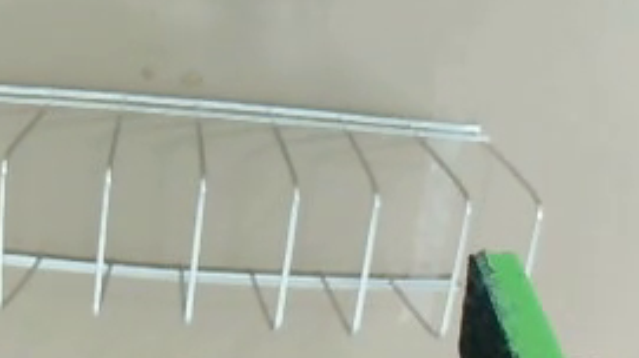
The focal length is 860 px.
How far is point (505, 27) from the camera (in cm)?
42.8
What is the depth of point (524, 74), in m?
0.432
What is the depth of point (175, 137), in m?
0.431
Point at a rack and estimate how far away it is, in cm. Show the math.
Pixel: (112, 189)
Endpoints: (181, 307), (197, 100)
Size in the image = sqrt((197 - 181)^2 + (307 - 100)^2) = 208 px
Actual size: about 11.1 cm
Distance = focal length * actual size / size in the image = 860 * 11.1 / 208 = 45.9 cm
